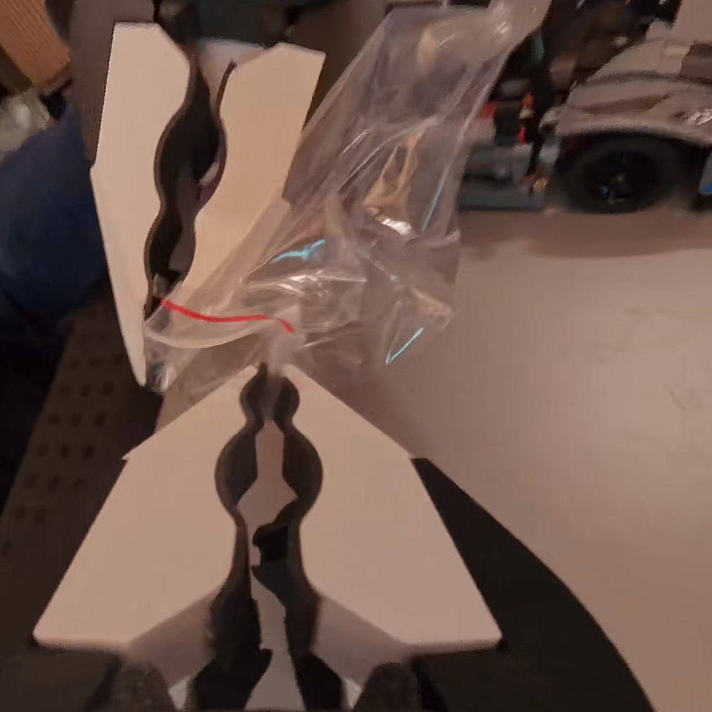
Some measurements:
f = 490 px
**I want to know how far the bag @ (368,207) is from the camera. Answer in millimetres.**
141

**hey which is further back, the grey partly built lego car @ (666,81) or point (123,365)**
point (123,365)

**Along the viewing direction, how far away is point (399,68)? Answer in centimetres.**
13.8

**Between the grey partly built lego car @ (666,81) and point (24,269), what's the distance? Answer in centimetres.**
37.7

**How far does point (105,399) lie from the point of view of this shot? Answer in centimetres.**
29.2

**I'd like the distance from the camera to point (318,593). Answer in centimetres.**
6.6

